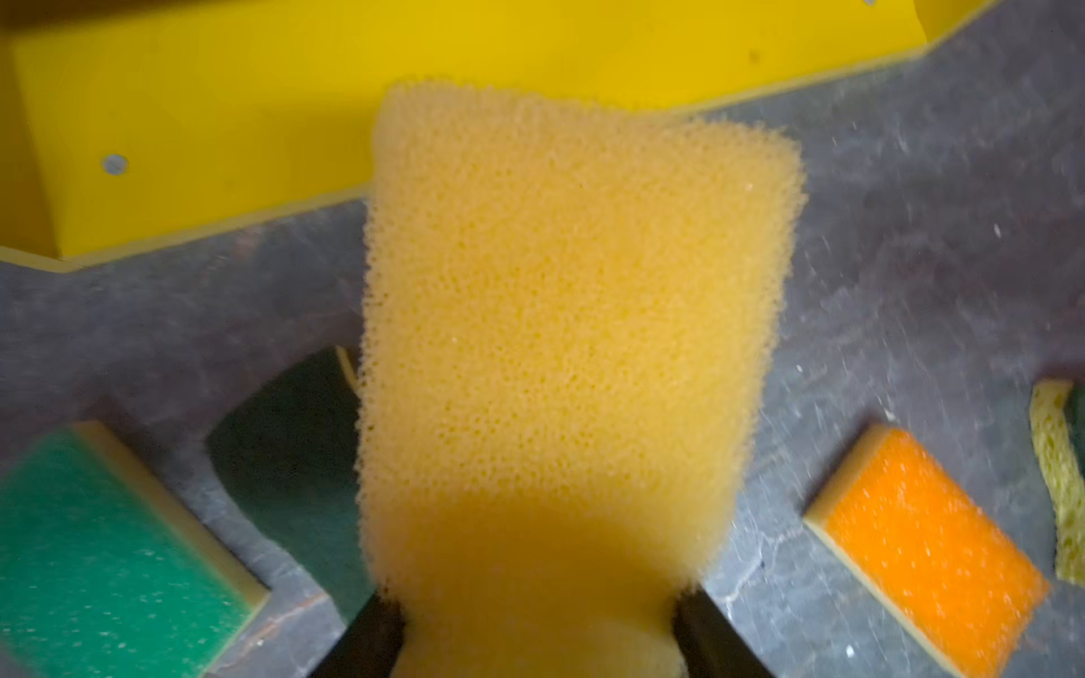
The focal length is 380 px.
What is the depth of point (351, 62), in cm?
19.7
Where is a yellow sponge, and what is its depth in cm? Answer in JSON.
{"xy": [578, 238], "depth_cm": 6.3}
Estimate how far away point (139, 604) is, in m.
0.160
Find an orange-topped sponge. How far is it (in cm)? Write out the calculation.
Pixel: (932, 556)
Edge pixels: (881, 601), (979, 508)
Span in pixels = sqrt((979 - 881)^2 + (601 - 508)^2) = 135 px
Physical span ≈ 7.1 cm
Distance from the camera = focal length * physical span / span in pixels = 380 * 7.1 / 135 = 20.0 cm
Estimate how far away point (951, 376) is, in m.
0.233
